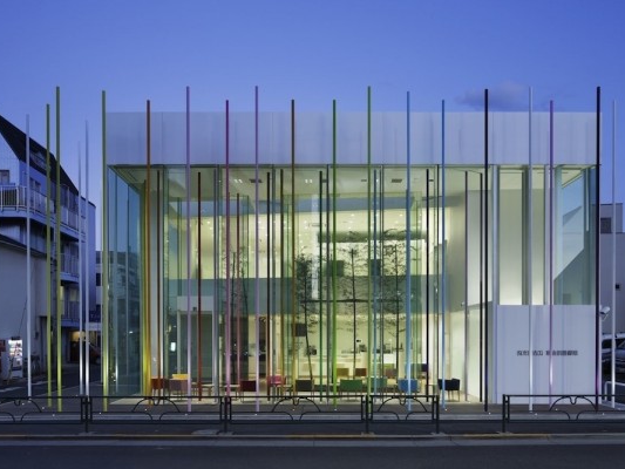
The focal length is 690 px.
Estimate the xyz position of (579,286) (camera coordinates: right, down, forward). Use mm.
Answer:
(8207, 1601, 21266)

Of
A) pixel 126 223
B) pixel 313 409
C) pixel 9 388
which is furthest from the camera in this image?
pixel 9 388

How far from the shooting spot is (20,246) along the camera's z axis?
36.8 m

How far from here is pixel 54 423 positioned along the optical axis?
15858 millimetres

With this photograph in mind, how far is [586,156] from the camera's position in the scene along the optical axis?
20782 mm

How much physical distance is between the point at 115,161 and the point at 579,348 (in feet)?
48.3

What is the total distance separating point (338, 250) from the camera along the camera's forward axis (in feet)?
76.6

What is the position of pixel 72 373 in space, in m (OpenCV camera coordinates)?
(-13.80, 7.97, 39.98)

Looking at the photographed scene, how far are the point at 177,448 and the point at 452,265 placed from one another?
43.1ft

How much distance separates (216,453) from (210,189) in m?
10.7

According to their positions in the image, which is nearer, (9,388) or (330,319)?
(330,319)

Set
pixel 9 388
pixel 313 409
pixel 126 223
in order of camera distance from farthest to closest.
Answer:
pixel 9 388 > pixel 126 223 > pixel 313 409

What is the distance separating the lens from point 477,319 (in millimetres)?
21664

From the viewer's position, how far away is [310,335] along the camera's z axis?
22423 mm

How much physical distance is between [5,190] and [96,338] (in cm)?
2147

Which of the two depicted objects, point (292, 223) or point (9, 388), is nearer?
point (292, 223)

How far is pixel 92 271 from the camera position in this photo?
184ft

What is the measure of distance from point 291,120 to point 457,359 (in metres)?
9.71

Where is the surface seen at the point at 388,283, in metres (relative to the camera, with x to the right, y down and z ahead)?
(2.54, 1.62, 23.11)

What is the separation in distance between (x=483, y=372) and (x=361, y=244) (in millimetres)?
5661

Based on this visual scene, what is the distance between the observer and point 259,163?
20.9 meters

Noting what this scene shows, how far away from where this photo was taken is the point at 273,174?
2113cm

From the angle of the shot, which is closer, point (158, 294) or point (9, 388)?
point (158, 294)
